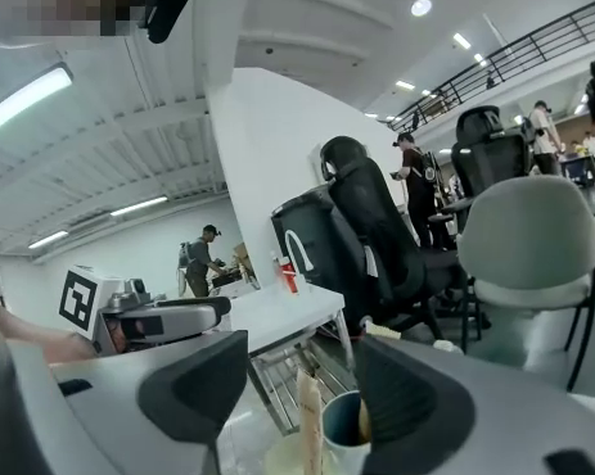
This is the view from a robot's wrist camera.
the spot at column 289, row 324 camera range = 690 mm
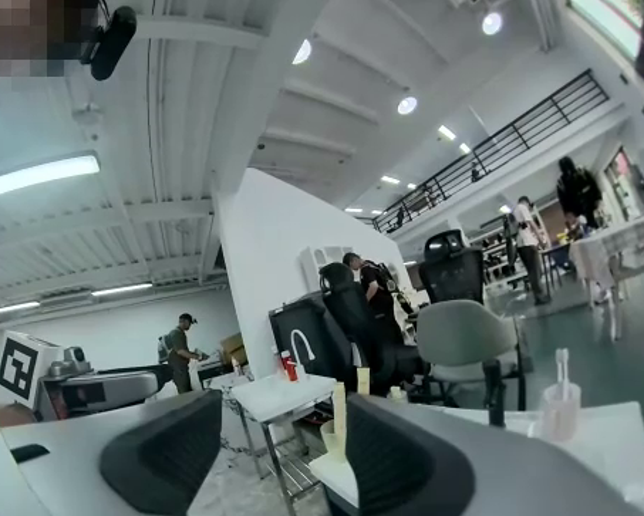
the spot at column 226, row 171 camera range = 1833 mm
